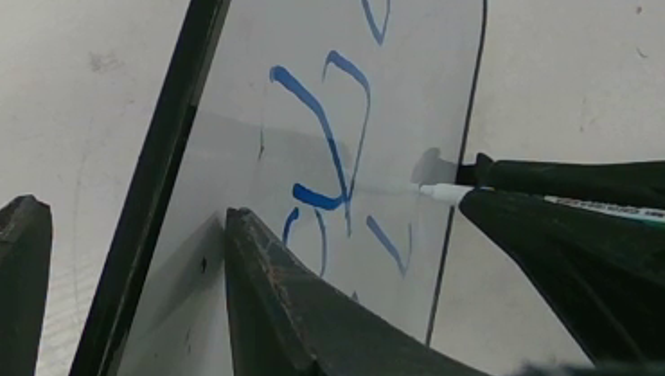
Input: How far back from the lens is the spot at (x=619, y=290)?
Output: About 10.8 inches.
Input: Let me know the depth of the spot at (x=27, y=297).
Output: About 4.6 inches.
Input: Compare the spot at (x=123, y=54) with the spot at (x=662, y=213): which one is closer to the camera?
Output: The spot at (x=662, y=213).
